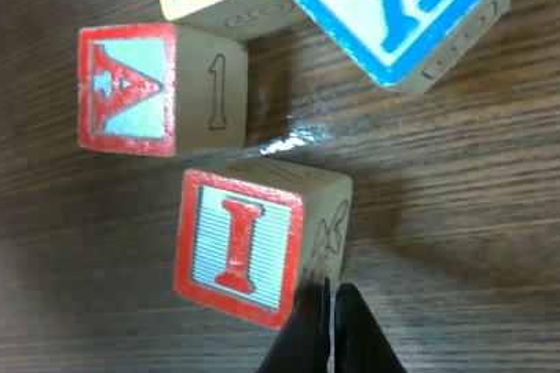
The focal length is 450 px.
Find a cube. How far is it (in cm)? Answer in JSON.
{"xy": [263, 215], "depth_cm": 9.2}
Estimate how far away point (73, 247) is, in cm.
15.3
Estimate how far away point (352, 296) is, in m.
0.084
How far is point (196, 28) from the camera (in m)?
0.103
